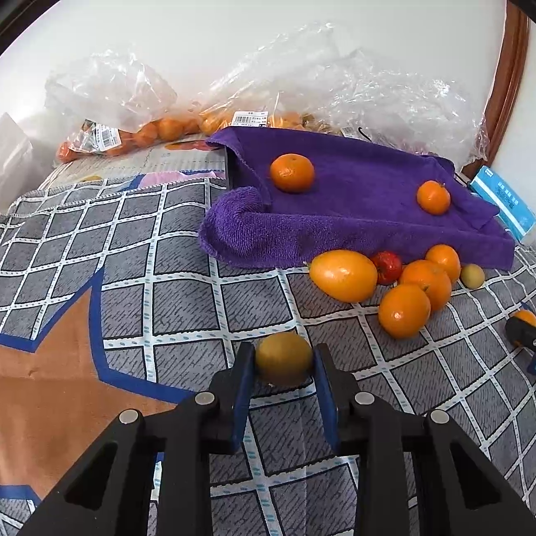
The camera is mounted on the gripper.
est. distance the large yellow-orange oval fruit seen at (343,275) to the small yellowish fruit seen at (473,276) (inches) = 5.6
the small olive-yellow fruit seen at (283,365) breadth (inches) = 1.0
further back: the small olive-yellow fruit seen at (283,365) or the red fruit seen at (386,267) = red fruit
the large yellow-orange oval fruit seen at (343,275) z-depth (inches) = 5.6
